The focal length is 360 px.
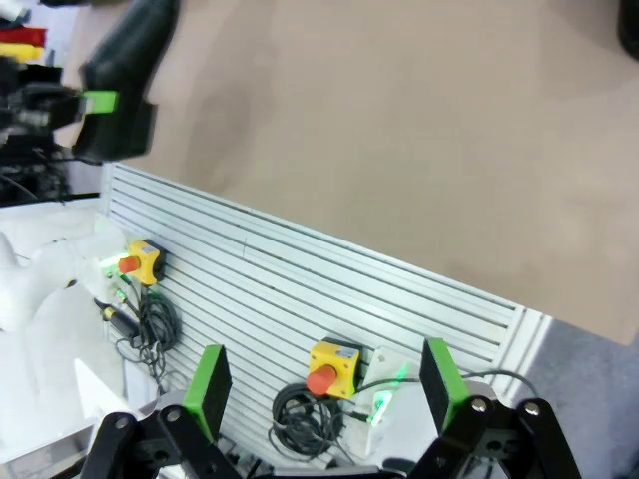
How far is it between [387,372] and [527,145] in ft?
1.34

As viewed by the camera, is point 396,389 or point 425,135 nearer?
point 425,135

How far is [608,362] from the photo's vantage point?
3.405 ft

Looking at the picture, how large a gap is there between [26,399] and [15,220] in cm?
135.2

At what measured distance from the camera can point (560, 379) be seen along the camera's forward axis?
44.69 inches

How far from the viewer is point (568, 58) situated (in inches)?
10.87

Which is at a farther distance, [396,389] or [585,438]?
[585,438]

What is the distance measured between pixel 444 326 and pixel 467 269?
185mm

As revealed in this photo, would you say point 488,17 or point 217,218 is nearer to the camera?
point 488,17

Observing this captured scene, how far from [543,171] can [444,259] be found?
144mm

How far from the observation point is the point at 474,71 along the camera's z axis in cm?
32.6

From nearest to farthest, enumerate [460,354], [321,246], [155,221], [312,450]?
1. [460,354]
2. [321,246]
3. [312,450]
4. [155,221]

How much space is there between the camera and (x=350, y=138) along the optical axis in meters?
0.40

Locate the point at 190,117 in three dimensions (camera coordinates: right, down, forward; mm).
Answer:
(-195, -194, 504)

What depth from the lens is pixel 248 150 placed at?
1.531 feet

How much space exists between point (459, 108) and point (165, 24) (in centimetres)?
33.2

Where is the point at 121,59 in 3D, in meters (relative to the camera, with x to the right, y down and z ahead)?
(-0.212, -0.199, 0.313)

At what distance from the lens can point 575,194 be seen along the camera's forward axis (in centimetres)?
30.2

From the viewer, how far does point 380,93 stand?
0.38m

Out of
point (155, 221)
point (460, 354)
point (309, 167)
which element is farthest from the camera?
point (155, 221)

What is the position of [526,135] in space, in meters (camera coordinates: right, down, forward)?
(0.210, -0.112, 0.316)

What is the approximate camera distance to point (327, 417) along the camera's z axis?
0.63 metres

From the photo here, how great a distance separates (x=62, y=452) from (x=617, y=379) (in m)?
1.82
